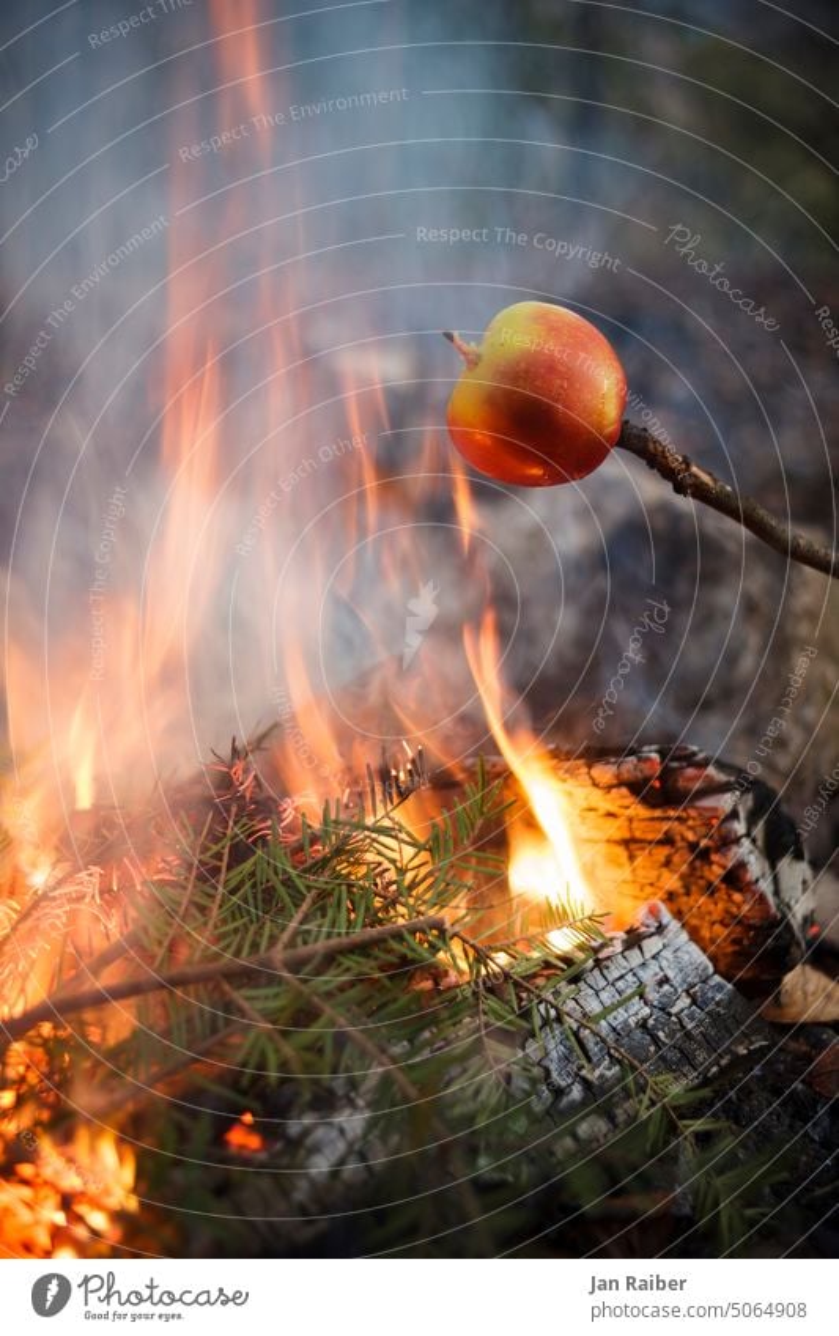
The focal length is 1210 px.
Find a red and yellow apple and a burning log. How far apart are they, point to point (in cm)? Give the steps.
Red and yellow apple: at (537, 397), depth ≈ 47.3 cm
Burning log: at (694, 853), depth ≈ 49.4 cm
Gap in the image plane ≈ 19.3 cm
Depth gap = 49.4 - 47.3 = 2.1 cm
Distance = sqrt(gap in the image plane^2 + depth gap^2) = sqrt(19.3^2 + 2.1^2) = 19.4 cm
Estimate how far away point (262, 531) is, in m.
0.525
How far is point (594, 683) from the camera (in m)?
0.566
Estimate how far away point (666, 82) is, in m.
0.530
